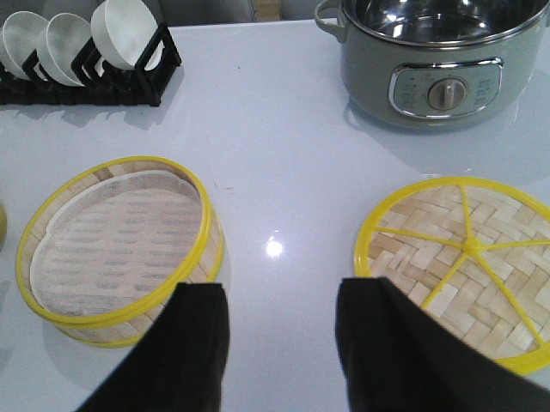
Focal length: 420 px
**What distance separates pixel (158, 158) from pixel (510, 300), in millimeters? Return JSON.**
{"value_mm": 410}

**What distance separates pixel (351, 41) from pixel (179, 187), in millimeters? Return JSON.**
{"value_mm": 280}

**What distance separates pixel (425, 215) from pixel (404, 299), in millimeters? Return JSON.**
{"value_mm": 391}

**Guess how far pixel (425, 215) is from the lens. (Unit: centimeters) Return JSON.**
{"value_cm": 45.8}

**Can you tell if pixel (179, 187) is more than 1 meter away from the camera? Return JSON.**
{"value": false}

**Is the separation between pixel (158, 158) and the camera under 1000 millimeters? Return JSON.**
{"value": true}

